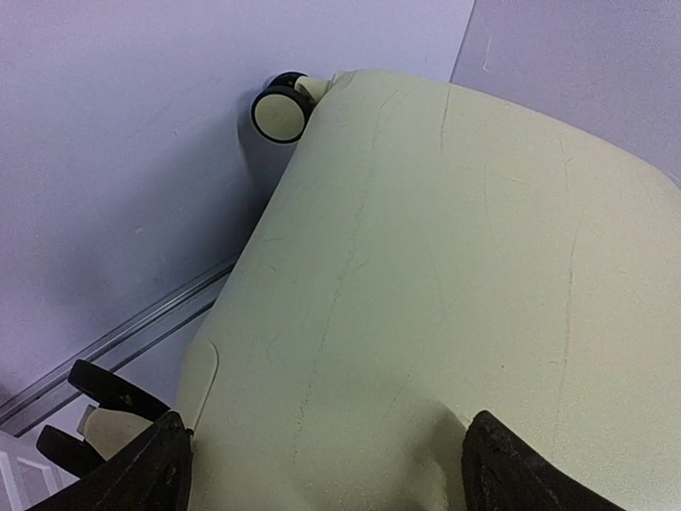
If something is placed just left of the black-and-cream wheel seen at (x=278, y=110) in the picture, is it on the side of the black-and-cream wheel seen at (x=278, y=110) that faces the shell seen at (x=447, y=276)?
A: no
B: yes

A

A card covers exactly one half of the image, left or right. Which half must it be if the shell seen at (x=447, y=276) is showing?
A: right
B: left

B

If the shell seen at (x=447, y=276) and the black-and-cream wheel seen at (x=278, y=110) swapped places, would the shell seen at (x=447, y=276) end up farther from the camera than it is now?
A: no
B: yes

B

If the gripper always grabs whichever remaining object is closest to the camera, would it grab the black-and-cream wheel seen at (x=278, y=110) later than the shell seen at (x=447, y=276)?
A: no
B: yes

B

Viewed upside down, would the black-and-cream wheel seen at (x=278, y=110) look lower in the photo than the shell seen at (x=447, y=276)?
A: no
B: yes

B

